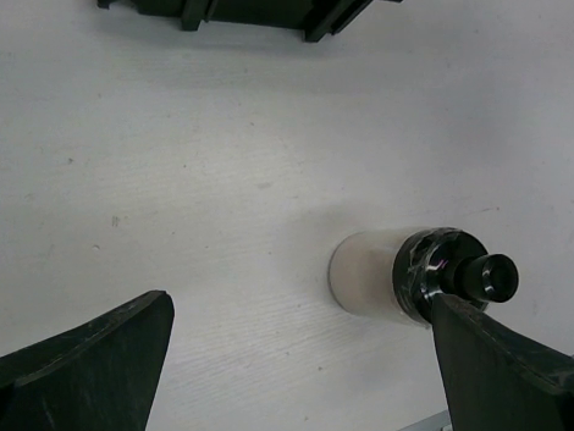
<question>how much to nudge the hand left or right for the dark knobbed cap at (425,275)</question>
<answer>Around 6.4 centimetres right.</answer>
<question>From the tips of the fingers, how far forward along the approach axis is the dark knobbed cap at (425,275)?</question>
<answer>7.4 centimetres or so.</answer>
